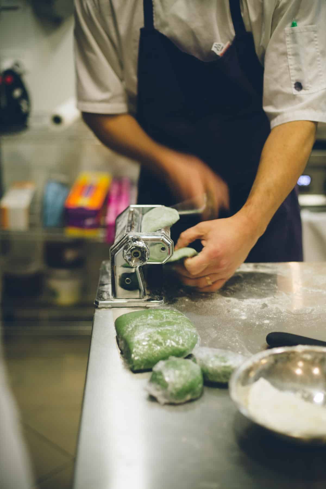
depth of the plastic container on shelf @ column 65, row 285
Answer in a sentence.
Answer: It's 1.87 m away.
how far is the orange packaged box @ column 87, row 203 from the plastic container on shelf @ column 65, row 285 in real life
Answer in a sentence.
Answer: It's about 0.27 m.
Planning a pinch grasp on the plastic container on shelf @ column 65, row 285: how wide is it? Tell me briefly.
Answer: About 0.11 m.
Find the true width of the orange packaged box @ column 87, row 203. Answer in a sentence.
Answer: My estimate is 0.10 m.
What's the distance to the orange packaged box @ column 87, row 203 from the camera position? Tell me briefly.
Answer: 1.74 m, roughly.
